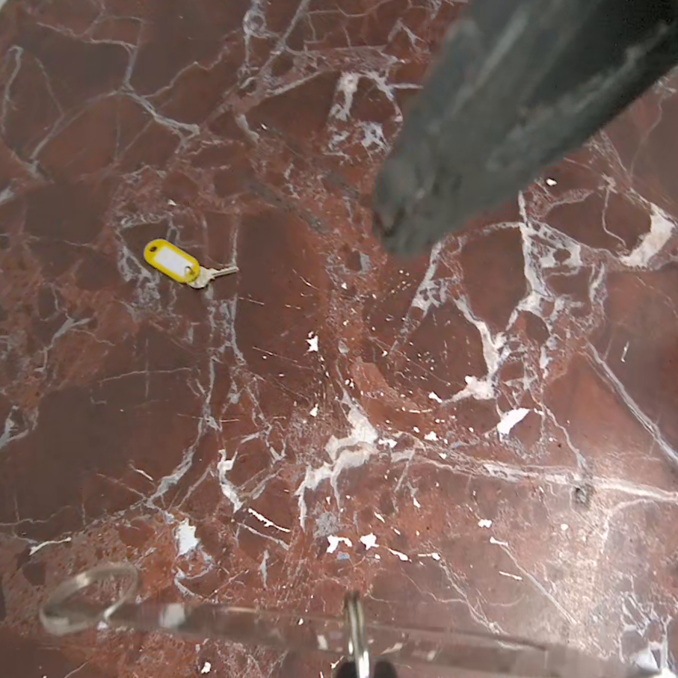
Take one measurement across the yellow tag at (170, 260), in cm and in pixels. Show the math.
Real size ~ 6.2 cm
Edges: (143, 250), (216, 278)
Size in pixels = sqrt((216 - 143)**2 + (278 - 250)**2) = 78 px
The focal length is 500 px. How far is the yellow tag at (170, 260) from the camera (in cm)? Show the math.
Depth = focal length * real size / size in pixels = 500 * 6.2 / 78 = 39.7 cm
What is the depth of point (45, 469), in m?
0.354
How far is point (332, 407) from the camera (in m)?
0.372
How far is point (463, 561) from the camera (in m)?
0.345
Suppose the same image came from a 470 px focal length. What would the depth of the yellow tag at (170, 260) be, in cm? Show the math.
Depth = focal length * real size / size in pixels = 470 * 6.2 / 78 = 37.4 cm
